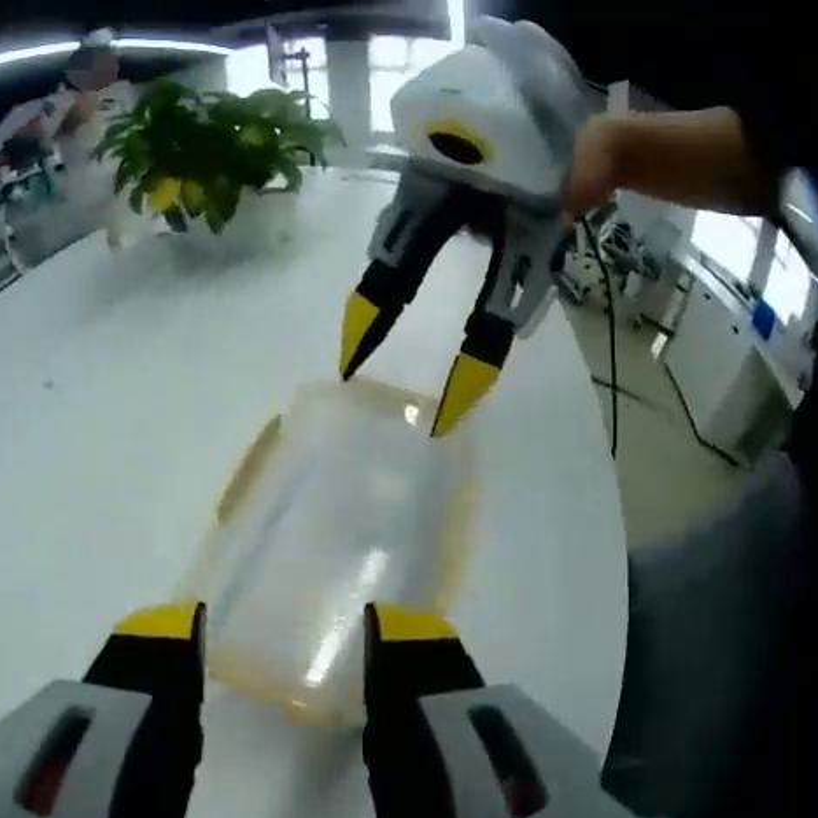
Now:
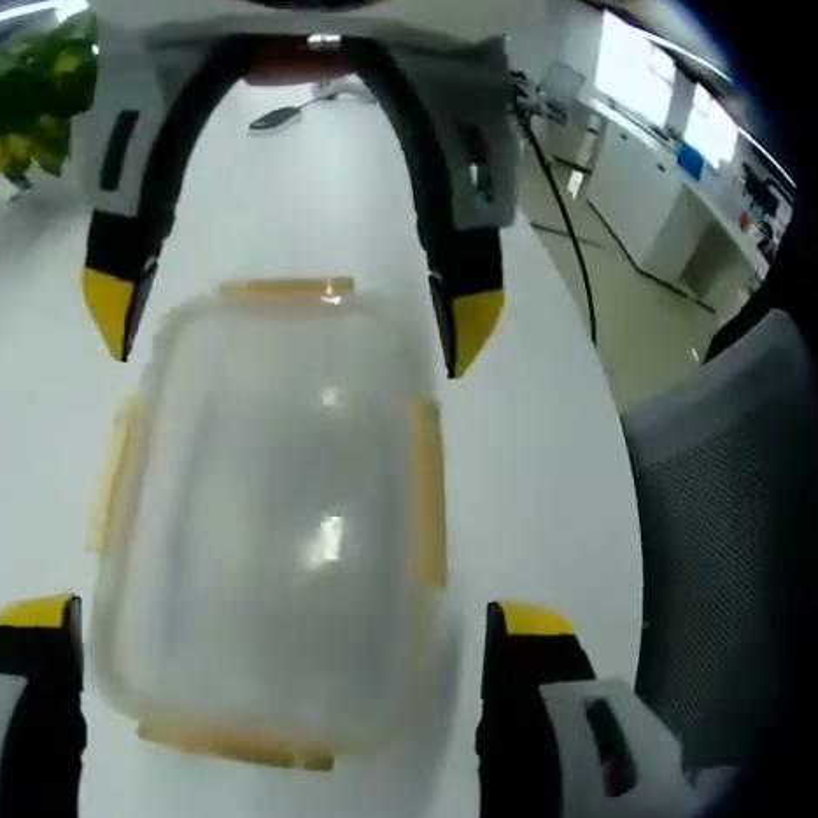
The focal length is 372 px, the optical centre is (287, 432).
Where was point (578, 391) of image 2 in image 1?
[591, 525]
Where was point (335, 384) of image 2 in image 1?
[398, 476]
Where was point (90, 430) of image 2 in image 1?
[202, 451]
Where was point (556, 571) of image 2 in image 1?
[537, 658]
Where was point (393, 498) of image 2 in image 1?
[424, 568]
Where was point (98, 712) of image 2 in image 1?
hidden
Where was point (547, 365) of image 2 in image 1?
[570, 500]
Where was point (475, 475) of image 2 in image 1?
[490, 568]
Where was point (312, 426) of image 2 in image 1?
[379, 501]
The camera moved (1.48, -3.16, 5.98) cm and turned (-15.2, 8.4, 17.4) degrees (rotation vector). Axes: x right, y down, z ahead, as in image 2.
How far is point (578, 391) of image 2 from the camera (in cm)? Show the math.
Match in image 1: (591, 525)
Lens distortion: too large to triangulate
Depth by eye: about 19.5 cm
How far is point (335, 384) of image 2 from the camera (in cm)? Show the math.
Match in image 1: (398, 476)
Lens distortion: small
Corrected for the turn = (398, 476) rotated by (15.2, -8.4, -17.4) degrees = (335, 352)
Disparity in y = 352 - 384 = -32 px
Pixels from centre = 352 - 432 = -80 px
Depth = (focal length * move down - pixels from centre * move ahead) / disparity = (372 * (-3.16) - (-80) * 5.98) / (-32) = (-1175.52 - (-478.4)) / (-32) = -697.12 / (-32) = 21.8 cm
